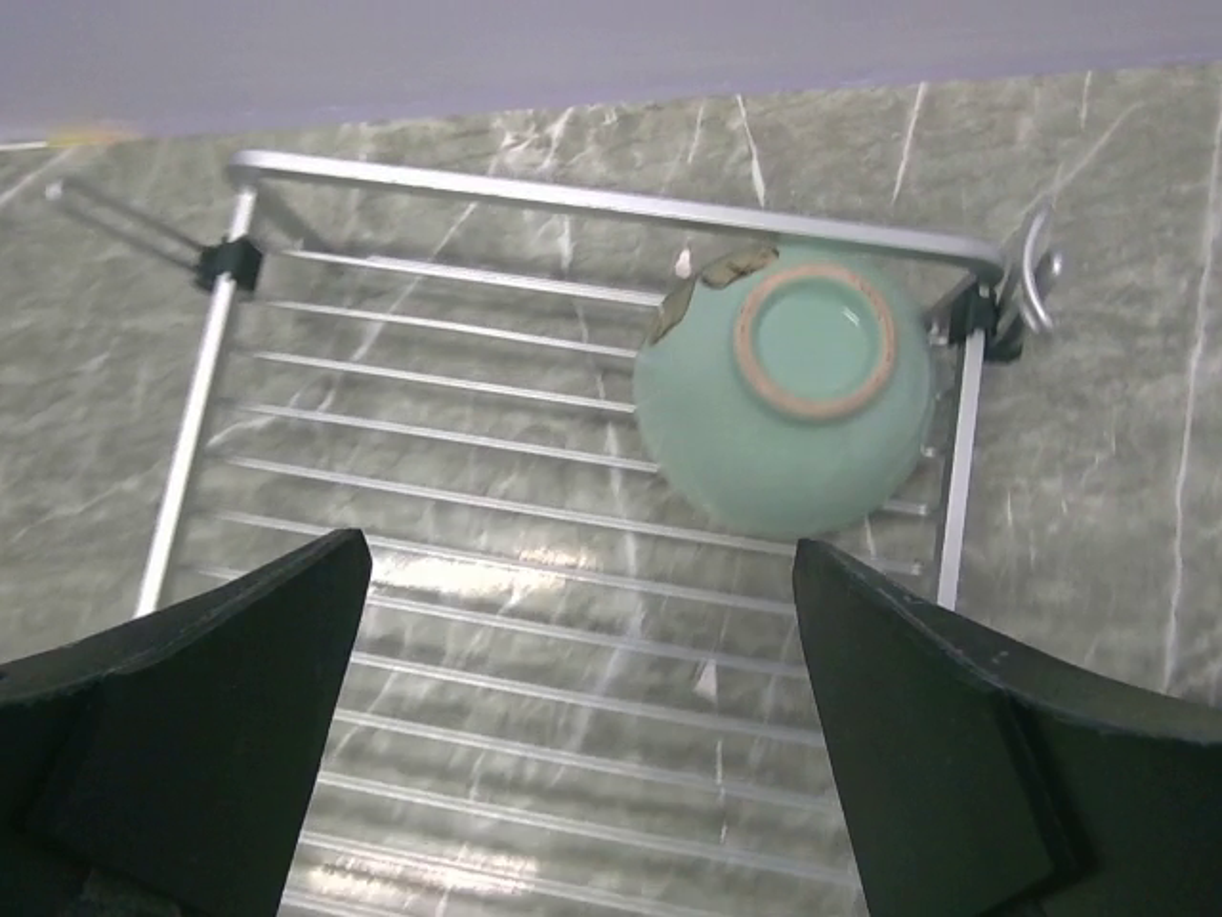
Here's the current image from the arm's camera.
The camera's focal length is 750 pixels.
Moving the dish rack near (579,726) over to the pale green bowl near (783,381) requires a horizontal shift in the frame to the right.
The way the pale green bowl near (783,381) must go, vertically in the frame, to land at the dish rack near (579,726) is down.
